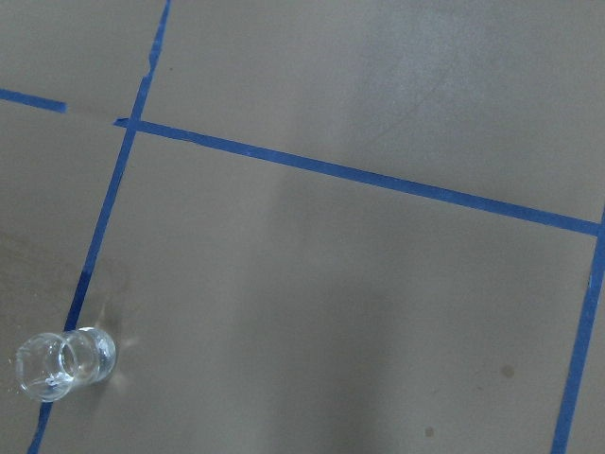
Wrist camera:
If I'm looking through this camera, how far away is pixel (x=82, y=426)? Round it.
37cm.
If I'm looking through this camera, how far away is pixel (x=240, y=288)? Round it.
37cm.
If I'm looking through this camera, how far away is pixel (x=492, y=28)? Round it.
36cm.
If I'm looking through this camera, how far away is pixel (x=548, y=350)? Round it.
33cm.
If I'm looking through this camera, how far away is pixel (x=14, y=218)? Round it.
40cm.
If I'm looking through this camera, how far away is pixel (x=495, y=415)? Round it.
33cm.
